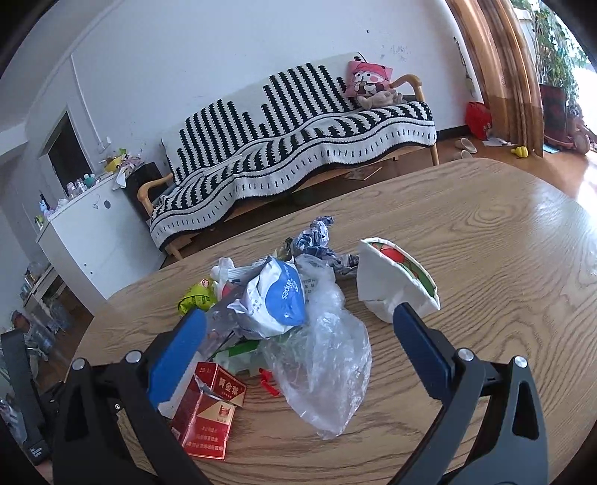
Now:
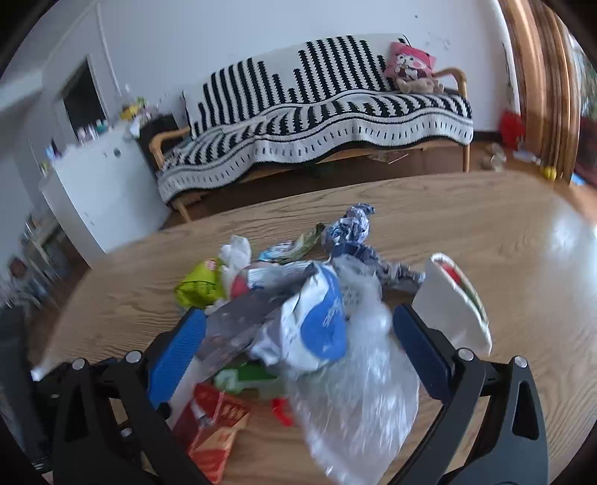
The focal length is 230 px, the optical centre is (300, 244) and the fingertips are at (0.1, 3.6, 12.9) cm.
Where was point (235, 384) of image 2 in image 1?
[229, 365]
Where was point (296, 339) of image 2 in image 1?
[262, 307]
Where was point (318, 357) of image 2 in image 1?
[282, 323]
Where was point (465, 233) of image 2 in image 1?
[416, 222]
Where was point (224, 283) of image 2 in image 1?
[216, 294]
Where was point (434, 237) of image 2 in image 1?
[387, 230]
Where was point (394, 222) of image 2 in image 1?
[352, 227]
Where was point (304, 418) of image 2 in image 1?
[278, 373]
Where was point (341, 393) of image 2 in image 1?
[306, 351]
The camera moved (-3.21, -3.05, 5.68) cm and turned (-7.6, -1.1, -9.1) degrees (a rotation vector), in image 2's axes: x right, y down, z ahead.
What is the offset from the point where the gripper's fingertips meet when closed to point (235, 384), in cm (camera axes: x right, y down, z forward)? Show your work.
In image 1: (229, 365)
Lens distortion: too large to triangulate
Estimated depth ≈ 15.3 cm
Right of the camera ≈ -5.1 cm
Down from the camera ≈ 11.2 cm
Offset = (right, down, depth) − fingertips = (-5.1, 11.2, 15.3) − (0.1, 3.6, 12.9) = (-5.2, 7.6, 2.4) cm
Is that point where the fingertips would close? no
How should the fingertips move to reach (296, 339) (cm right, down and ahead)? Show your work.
In image 1: (262, 307)
Lens distortion: small
Without the rotation = (262, 307) rotated by (7.6, 1.1, 9.1) degrees = (261, 269)
Shift in y = 269 − 339 = -70 px
Pixels from centre = 269 − 244 = 25 px
Depth = (focal length × move down − pixels from centre × move ahead) ÷ shift = (230 × (-3.05) − 25 × 5.68) ÷ (-70) = (-701.5 − 142) ÷ (-70) = -843.5 ÷ (-70) = 12.1 cm
Right of the camera ≈ -0.2 cm
Down from the camera ≈ 5.3 cm
Offset = (right, down, depth) − fingertips = (-0.2, 5.3, 12.1) − (0.1, 3.6, 12.9) = (-0.3, 1.7, -0.8) cm
Is that point where the fingertips would close? maybe
